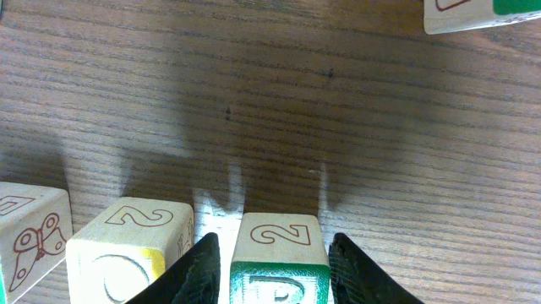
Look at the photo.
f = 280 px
For the TCP to aim directly at the block at pixel [36, 230], the required in-plane correction is 0.08 metres to the left and 0.01 metres up.
